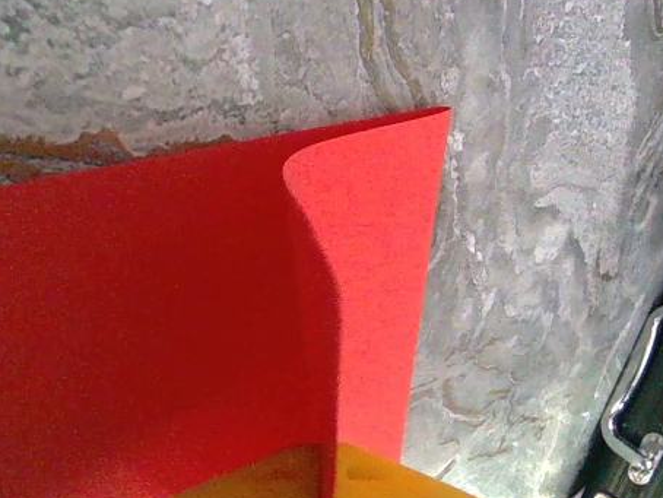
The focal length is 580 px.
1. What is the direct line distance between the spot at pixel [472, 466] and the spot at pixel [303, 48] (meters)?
0.192 m
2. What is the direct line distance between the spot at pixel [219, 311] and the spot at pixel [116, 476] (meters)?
0.032 m
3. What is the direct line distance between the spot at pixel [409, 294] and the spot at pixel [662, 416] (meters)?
0.306 m
